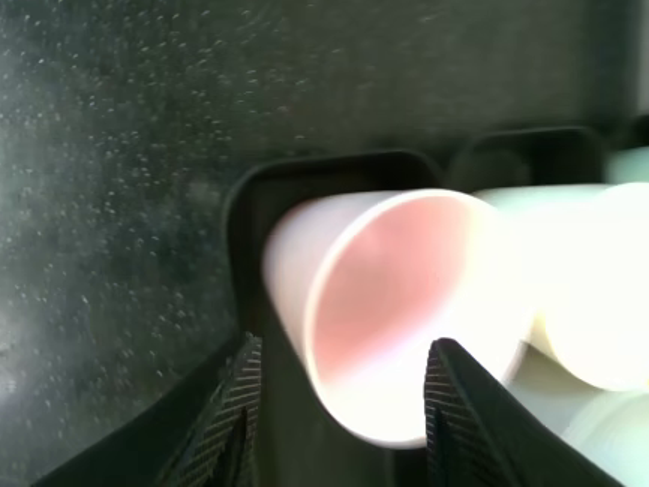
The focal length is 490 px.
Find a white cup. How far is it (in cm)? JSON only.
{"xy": [610, 237], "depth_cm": 17.9}
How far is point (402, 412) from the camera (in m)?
0.15
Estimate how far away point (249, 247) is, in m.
0.21
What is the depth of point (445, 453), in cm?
7.7
